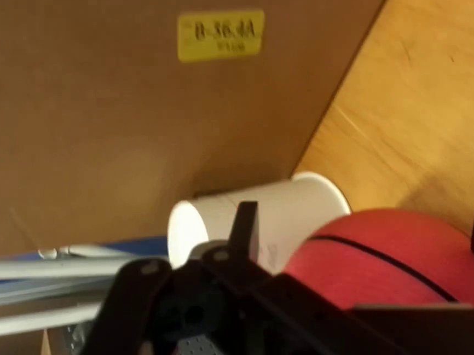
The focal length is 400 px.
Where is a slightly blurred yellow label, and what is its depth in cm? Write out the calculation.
Pixel: (221, 36)
Edges: (219, 11), (222, 58)
Size in the image = sqrt((222 - 219)^2 + (58 - 11)^2) = 47 px
Actual size: about 2.6 cm
Distance from the camera = focal length * actual size / size in the image = 400 * 2.6 / 47 = 22.1 cm
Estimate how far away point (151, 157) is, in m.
0.242
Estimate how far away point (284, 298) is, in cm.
8.9
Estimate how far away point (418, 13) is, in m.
0.243
